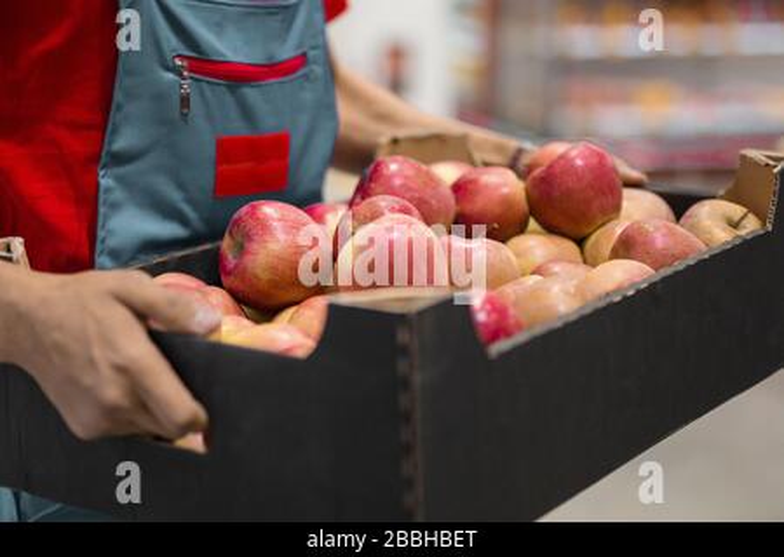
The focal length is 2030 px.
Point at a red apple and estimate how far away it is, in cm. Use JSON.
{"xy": [269, 255], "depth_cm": 139.1}
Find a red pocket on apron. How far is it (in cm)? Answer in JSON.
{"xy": [251, 164], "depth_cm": 159.4}
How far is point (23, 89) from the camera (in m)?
1.492
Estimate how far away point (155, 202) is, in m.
1.544
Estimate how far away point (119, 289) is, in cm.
120.1
